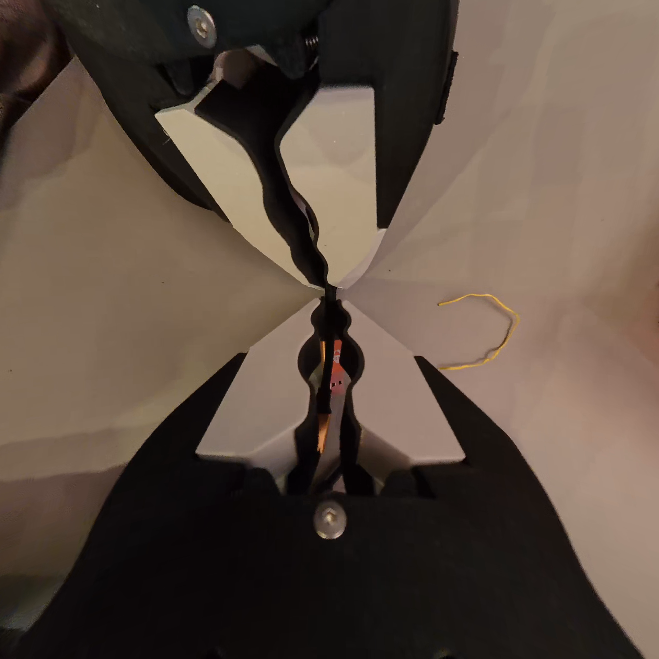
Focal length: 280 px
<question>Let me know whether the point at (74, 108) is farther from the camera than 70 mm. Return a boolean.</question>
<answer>True</answer>
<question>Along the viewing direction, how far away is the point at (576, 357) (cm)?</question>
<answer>Estimated at 15.5 cm.</answer>
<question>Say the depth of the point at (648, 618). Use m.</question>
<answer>I'd estimate 0.153 m.</answer>
